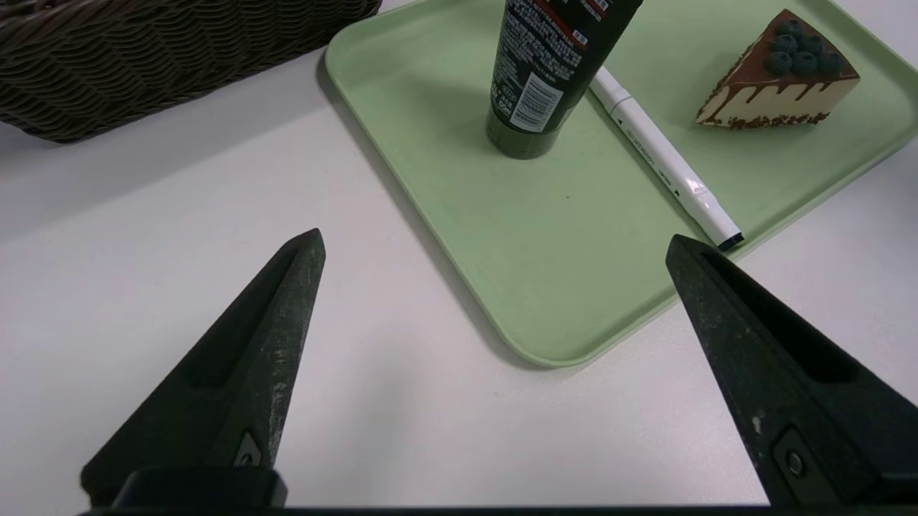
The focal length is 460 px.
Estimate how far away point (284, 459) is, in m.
0.223
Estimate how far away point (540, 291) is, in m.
0.264
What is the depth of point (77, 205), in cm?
26.7
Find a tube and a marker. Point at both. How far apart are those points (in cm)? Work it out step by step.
Tube: at (559, 33), depth ≈ 21.7 cm
Marker: at (632, 120), depth ≈ 29.8 cm
Offset in the image plane ≈ 6.7 cm
Depth offset = 29.8 - 21.7 = 8.1 cm
Distance = √(offset in the image plane² + depth offset²) = √(6.7² + 8.1²) = 10.5 cm
